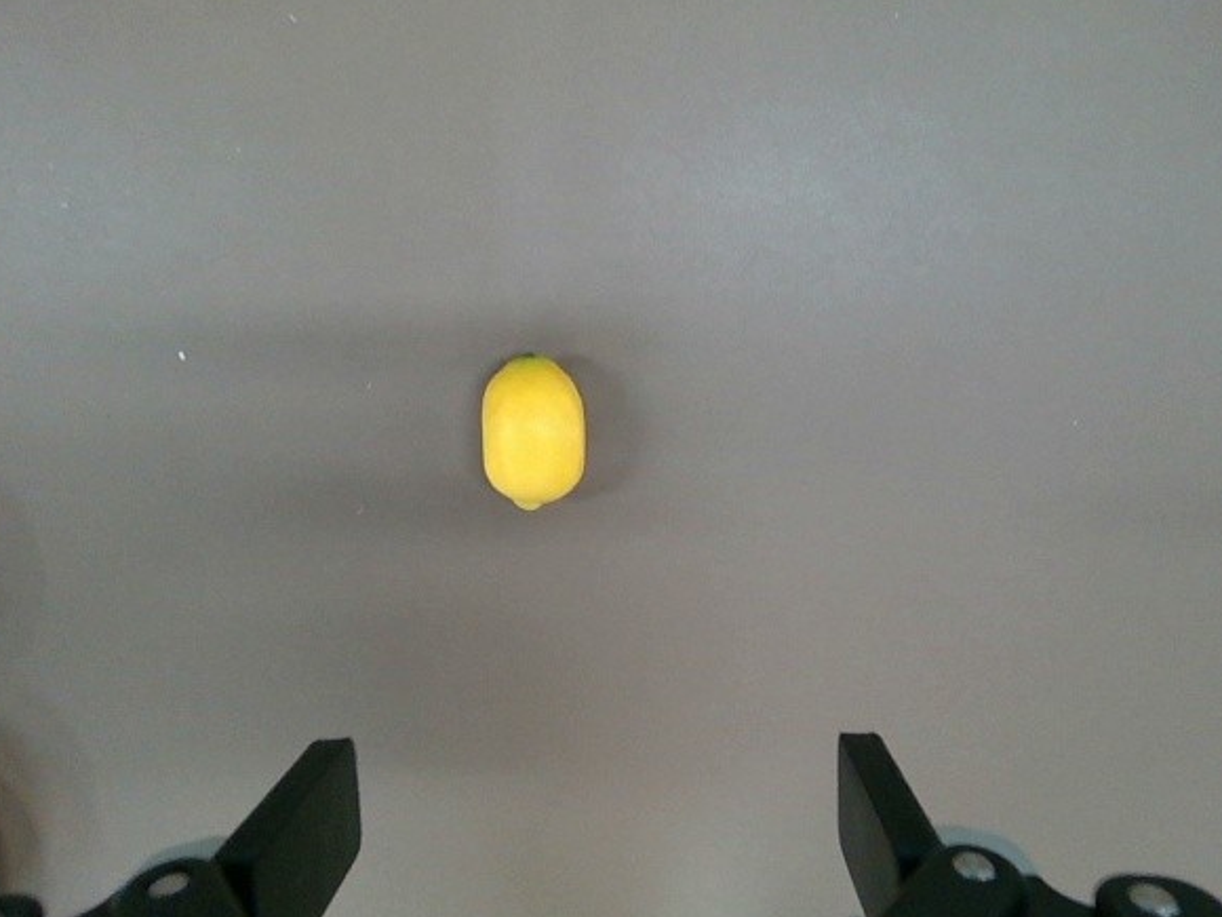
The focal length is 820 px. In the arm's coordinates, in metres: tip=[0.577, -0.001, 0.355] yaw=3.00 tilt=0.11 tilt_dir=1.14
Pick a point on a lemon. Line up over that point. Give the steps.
Lemon: at (531, 401)
Spot straight below the gripper: (646, 424)
Error right in the picture ≈ -0.062 m
Error up in the picture ≈ 0.024 m
Picture right, in the arm's axes = (cos(yaw), sin(yaw)) = (cos(3.00), sin(3.00)) = (-0.990, 0.141)
Picture up, in the arm's axes = (-sin(yaw), cos(yaw)) = (-0.141, -0.990)
Move = error right · picture right + error up · picture up = -0.062 · (-0.990, 0.141) + 0.024 · (-0.141, -0.990) = (0.058, -0.033) m
New position = tip + move = (0.577, -0.001) + (0.058, -0.033) = (0.635, -0.034) m
Length of the move = √(0.058² + (-0.033)²) = 0.067 m
Lined up before the move (within 0.02 m)? 0.067 ≥ 0.02, so no
